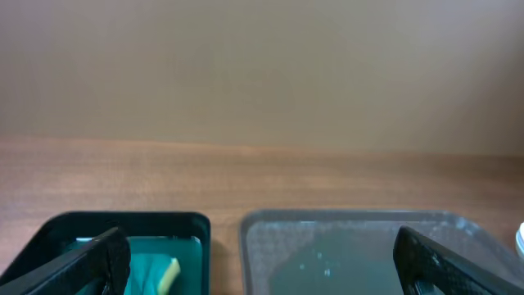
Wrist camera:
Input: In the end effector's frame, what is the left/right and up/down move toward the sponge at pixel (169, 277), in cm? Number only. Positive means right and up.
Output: [-9.4, -16.3]
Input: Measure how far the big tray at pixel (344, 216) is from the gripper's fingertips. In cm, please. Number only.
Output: 36.5
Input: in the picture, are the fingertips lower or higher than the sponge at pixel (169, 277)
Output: higher
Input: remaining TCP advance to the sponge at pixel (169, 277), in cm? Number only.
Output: 11.1
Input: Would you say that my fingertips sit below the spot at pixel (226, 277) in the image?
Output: no
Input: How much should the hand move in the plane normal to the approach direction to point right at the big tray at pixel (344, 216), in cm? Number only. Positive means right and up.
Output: [13.0, -21.5]
